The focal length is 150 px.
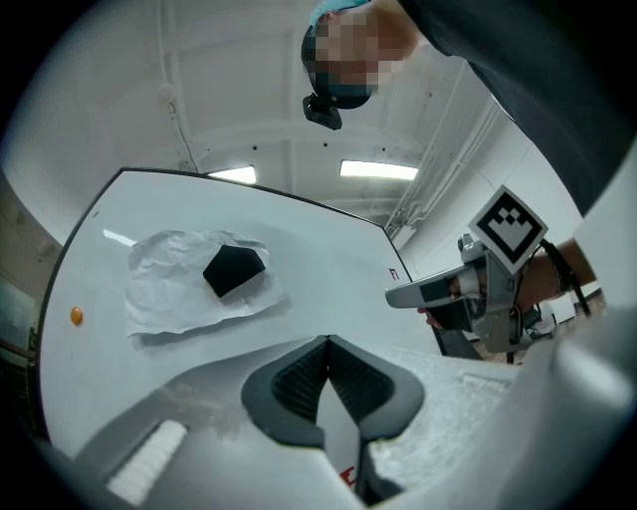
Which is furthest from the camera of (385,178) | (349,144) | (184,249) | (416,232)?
(416,232)

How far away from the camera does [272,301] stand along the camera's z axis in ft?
0.92

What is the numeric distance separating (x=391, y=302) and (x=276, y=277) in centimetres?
24.0

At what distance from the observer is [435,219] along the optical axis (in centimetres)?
291.6

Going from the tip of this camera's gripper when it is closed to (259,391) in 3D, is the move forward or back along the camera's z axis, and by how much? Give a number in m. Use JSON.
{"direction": "back", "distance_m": 0.066}

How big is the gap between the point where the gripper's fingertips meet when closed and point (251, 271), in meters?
0.22

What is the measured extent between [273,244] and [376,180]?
3067 millimetres

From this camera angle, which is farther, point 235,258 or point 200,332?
point 235,258

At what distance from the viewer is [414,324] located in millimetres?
496

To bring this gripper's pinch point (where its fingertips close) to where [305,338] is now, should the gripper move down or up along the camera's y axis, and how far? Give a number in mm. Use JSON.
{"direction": "down", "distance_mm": 107}

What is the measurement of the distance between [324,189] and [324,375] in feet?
9.94

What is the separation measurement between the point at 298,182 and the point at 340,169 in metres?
1.15

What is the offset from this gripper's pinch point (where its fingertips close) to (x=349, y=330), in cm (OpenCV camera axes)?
(5.9, 12.3, 23.6)

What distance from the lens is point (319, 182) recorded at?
262.3 cm

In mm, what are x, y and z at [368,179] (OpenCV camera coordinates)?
(912, -1562, 2699)

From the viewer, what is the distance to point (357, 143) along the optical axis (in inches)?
83.53

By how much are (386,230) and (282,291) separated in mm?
3536

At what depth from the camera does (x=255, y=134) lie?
168.0 centimetres

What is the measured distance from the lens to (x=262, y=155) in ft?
6.51

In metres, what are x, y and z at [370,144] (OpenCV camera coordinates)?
(0.829, -1.964, 2.160)

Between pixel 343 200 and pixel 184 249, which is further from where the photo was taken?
pixel 343 200

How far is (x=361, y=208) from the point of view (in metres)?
3.21

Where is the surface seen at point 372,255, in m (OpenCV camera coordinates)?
(0.209, -0.013, 0.606)

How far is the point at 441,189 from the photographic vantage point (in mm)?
2183

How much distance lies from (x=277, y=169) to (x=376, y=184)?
77.30 inches

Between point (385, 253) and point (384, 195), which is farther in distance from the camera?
point (384, 195)

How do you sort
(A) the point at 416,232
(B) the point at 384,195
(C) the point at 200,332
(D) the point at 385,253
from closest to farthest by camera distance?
(C) the point at 200,332
(D) the point at 385,253
(B) the point at 384,195
(A) the point at 416,232
